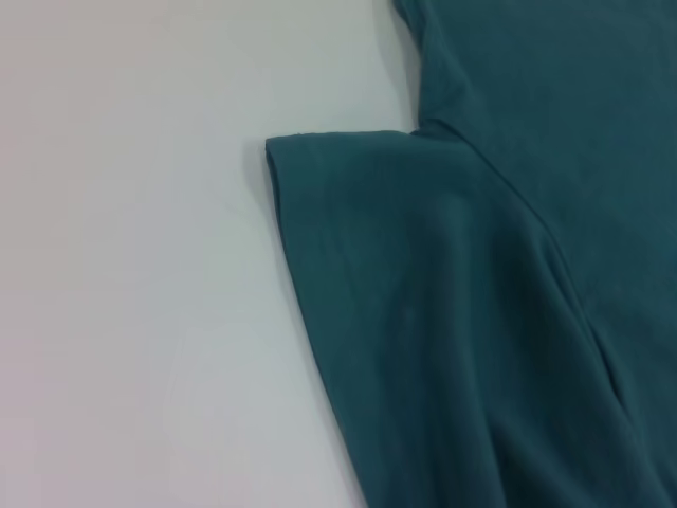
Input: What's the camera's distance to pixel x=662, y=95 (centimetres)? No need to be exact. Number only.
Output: 35
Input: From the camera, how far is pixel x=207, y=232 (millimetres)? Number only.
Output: 234
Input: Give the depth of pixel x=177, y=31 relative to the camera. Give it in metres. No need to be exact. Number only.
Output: 0.29
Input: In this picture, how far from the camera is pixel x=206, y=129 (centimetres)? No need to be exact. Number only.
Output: 26
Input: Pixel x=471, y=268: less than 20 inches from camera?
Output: yes
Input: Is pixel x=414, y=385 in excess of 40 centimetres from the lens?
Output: no
